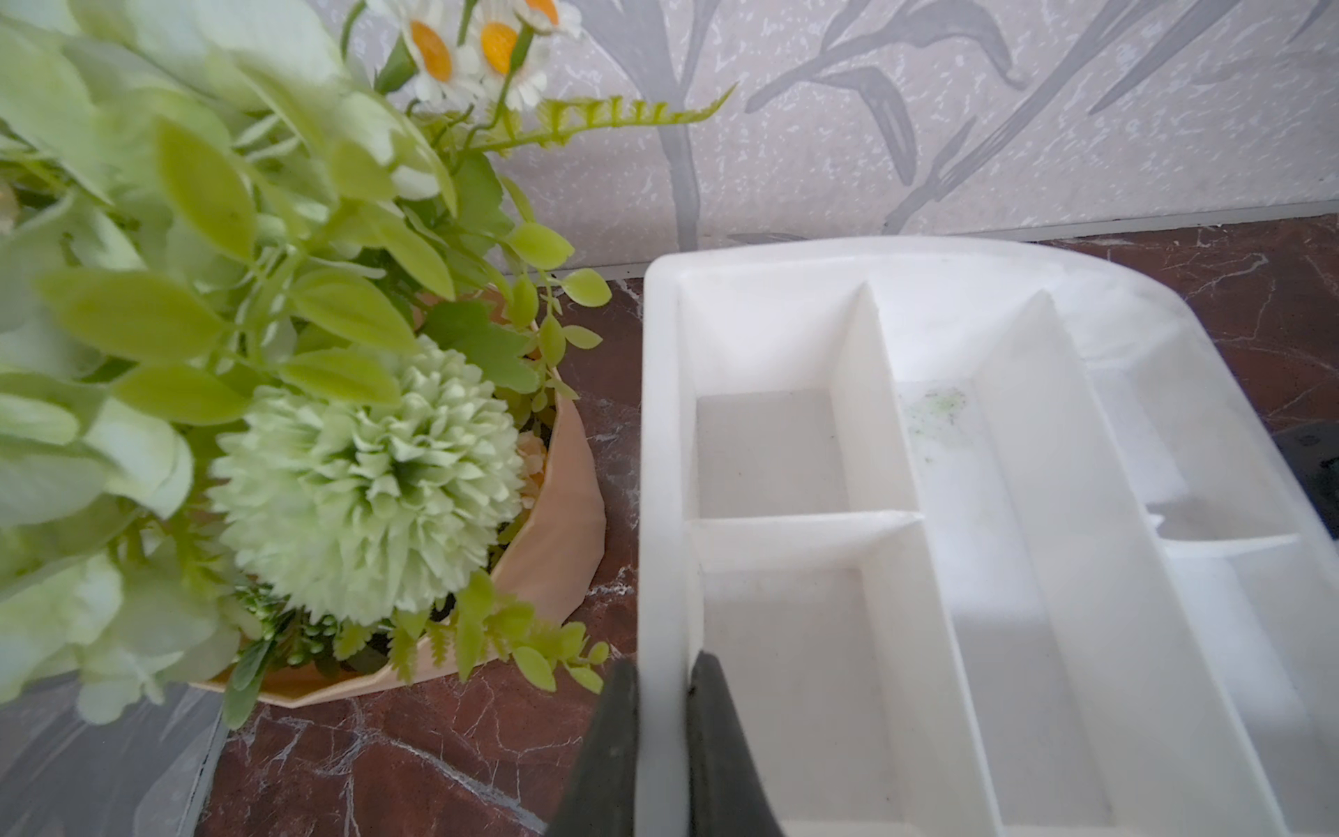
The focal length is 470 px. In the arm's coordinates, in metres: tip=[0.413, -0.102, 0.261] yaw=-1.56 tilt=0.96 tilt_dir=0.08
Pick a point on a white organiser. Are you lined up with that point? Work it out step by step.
White organiser: pixel (934, 267)
Going straight down, the gripper lands at: (667, 681)
Offset right in the image: about 0.074 m
Offset up in the image: about 0.094 m
Image right, in the arm's axes = (cos(yaw), sin(yaw)) = (cos(-1.56), sin(-1.56)) = (0.011, -1.000)
Image up, in the arm's axes = (-sin(yaw), cos(yaw)) = (1.000, 0.011)
Move = offset right * image right + offset up * image up = 0.074 * (0.011, -1.000) + 0.094 * (1.000, 0.011) = (0.095, -0.073) m
Goal = tip + move = (0.413, -0.102) + (0.095, -0.073) = (0.508, -0.175) m
Distance to move = sqrt(0.095^2 + (-0.073)^2) = 0.120 m
Lined up (within 0.02 m)? 0.120 >= 0.02, so no
